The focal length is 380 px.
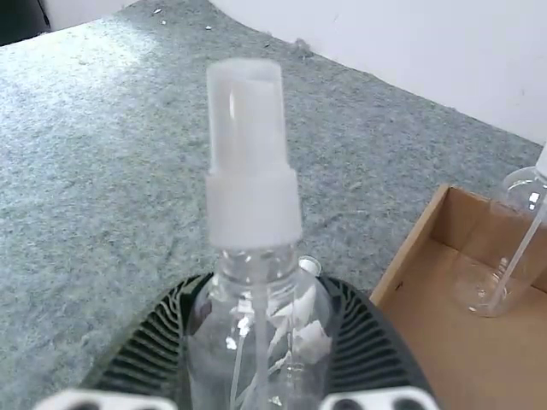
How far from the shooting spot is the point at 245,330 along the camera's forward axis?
102 mm

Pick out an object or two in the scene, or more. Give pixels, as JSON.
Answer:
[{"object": "boxed bottle", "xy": [512, 248]}]

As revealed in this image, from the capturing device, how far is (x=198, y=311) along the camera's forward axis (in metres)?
0.11

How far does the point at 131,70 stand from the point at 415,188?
15.50 inches

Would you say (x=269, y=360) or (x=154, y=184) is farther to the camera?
(x=154, y=184)

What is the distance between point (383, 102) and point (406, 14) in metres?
0.11

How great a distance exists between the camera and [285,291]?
0.10 meters

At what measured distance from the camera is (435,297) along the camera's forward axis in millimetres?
322

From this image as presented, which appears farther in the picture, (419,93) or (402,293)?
(419,93)

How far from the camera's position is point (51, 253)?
1.013 ft

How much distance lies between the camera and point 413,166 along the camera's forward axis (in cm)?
43.5

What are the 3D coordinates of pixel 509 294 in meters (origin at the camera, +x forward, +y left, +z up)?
(0.301, -0.177, -0.069)

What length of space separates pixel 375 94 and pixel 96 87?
1.189 feet

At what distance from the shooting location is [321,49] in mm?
601

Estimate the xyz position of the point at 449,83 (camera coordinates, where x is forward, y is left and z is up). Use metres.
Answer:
(0.510, -0.221, 0.162)

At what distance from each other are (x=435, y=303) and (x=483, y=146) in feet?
0.80

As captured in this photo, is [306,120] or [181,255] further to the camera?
[306,120]

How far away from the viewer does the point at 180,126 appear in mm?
431
